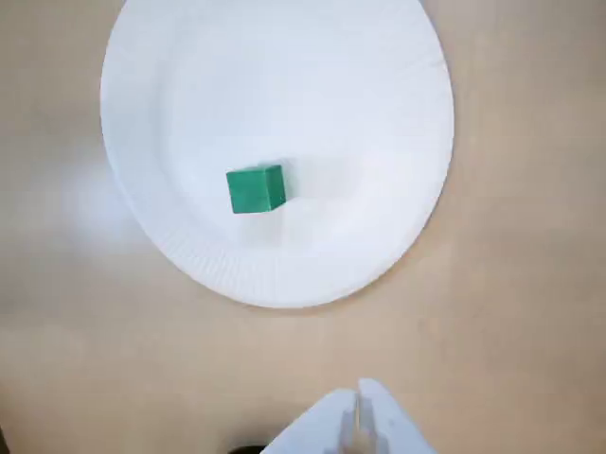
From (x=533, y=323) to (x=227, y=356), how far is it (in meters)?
0.189

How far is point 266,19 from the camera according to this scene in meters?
0.161

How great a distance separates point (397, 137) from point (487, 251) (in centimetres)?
7.5

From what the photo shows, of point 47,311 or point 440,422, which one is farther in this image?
point 47,311

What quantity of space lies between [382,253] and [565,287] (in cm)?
9.2

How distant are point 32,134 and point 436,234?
0.264m

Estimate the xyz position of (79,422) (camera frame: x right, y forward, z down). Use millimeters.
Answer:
(-190, 317, 168)

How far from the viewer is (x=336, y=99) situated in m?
0.164

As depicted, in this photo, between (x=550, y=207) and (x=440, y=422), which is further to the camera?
(x=440, y=422)

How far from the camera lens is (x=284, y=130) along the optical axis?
0.175m

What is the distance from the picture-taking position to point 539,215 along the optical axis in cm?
15.9

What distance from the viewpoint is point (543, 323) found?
0.174m

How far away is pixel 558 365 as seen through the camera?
0.179 m

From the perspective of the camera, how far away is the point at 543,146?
0.489 feet

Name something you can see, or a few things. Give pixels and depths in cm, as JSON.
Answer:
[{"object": "dish", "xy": [360, 113], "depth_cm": 16.3}, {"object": "cube", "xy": [256, 190], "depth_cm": 17.4}]

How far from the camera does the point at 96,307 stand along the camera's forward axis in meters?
0.260

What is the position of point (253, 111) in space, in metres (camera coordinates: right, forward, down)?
(-0.012, 0.176, -0.074)
